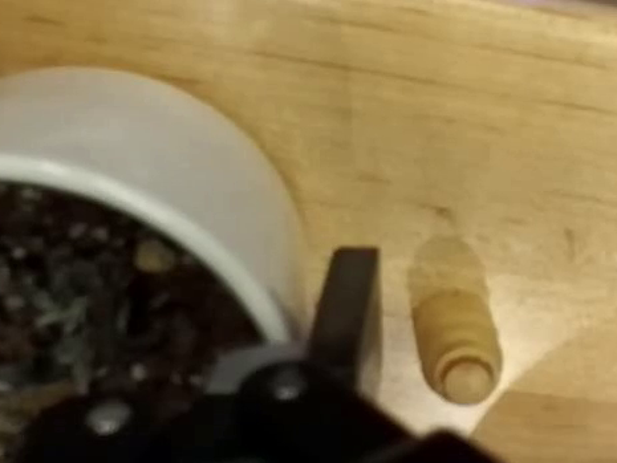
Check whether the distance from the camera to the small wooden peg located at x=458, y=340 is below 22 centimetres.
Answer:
yes
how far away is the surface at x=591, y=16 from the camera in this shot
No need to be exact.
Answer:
approx. 17 centimetres
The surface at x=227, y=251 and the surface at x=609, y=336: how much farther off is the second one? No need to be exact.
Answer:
approx. 5 centimetres
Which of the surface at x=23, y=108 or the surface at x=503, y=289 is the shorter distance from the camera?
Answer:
the surface at x=23, y=108
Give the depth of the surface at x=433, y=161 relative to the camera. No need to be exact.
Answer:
approx. 18 centimetres
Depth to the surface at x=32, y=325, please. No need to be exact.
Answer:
approx. 17 centimetres
